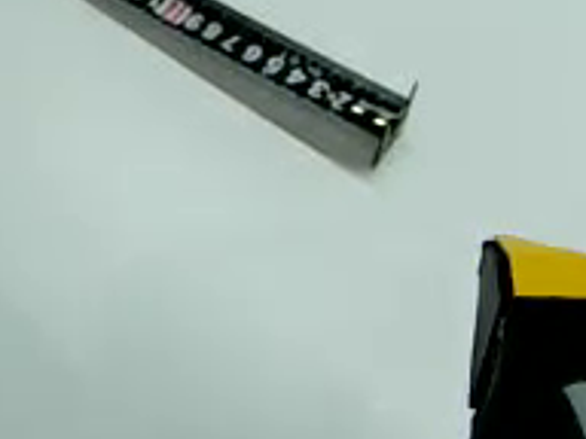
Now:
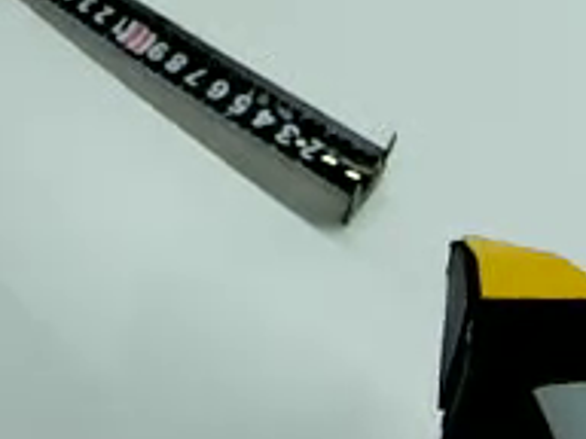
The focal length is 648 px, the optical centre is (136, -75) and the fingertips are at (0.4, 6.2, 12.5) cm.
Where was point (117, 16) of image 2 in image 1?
out of view
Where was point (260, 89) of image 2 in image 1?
[292, 51]
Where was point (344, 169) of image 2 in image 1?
[372, 117]
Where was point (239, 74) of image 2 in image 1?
[271, 39]
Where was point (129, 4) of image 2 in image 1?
out of view
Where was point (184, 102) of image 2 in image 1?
[222, 65]
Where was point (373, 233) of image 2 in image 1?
[399, 176]
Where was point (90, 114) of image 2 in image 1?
[125, 82]
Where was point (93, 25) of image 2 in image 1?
[130, 1]
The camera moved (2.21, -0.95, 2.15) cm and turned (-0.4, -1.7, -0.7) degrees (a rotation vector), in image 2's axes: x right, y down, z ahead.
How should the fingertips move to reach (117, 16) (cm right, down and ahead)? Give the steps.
Match in image 1: out of view, so can't triangulate
Depth ≈ 25.0 cm
Right of the camera = (x - centre x) × depth / focal length = (117 - 136) × 25.0 / 648 = -0.7 cm
Down from the camera = (y - centre y) × depth / focal length = (16 - (-75)) × 25.0 / 648 = 3.5 cm
From the fingertips = (right, down, depth) - fingertips = (-0.7, 3.5, 25.0) - (0.4, 6.2, 12.5) = (-1.1, -2.7, 12.5) cm
Would closing now pinch that exact spot? no
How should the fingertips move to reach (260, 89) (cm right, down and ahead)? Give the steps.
Match in image 1: (292, 51)
Lens distortion: small
With the camera's turn undone = (292, 51) rotated by (0.4, 1.7, 0.7) degrees = (311, 49)
Shift in x = 311 - 260 = 51 px
Pixels from centre = 311 - 136 = 175 px
Depth = (focal length × move right - pixels from centre × move ahead) / shift = (648 × 2.21 - 175 × 2.15) / 51 = (1432.08 - 376.25) / 51 = 1055.83 / 51 = 20.7 cm
Right of the camera ≈ 4.1 cm
Down from the camera ≈ 5.4 cm
From the fingertips = (right, down, depth) - fingertips = (4.1, 5.4, 20.7) - (0.4, 6.2, 12.5) = (3.7, -0.8, 8.2) cm
Would closing now pinch that exact spot? no
